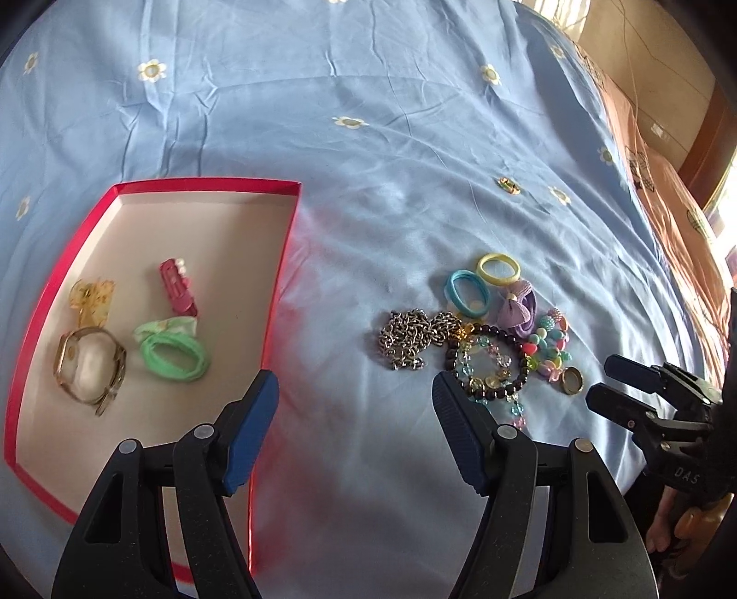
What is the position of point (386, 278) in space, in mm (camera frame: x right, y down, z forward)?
(23, -18, 207)

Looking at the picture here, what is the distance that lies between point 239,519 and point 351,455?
75 mm

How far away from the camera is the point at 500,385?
0.164 meters

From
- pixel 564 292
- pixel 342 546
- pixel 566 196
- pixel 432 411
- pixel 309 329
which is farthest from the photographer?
pixel 566 196

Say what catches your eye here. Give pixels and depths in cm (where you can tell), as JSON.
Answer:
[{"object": "pink blanket", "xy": [667, 221]}, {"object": "gold clip", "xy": [92, 296]}, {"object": "red box", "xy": [278, 257]}, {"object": "green hair tie", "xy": [172, 357]}, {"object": "watch", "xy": [89, 368]}, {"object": "pink clip", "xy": [177, 288], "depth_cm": 17.1}]

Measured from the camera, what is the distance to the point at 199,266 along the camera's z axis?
19.2 cm

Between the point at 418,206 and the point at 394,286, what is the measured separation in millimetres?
100

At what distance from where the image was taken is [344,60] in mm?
329

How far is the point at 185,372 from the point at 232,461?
104 millimetres

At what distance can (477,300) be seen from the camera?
20.6 cm

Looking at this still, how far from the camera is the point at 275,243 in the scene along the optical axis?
0.212 metres

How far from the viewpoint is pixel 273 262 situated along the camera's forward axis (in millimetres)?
202

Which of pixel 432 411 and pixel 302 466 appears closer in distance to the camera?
pixel 302 466

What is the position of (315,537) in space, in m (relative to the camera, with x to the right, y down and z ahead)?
(-0.020, 0.120, 0.108)

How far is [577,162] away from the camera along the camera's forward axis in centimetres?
41.2

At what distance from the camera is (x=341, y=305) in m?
0.191

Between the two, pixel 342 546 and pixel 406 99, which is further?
pixel 406 99

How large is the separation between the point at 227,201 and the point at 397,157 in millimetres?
178
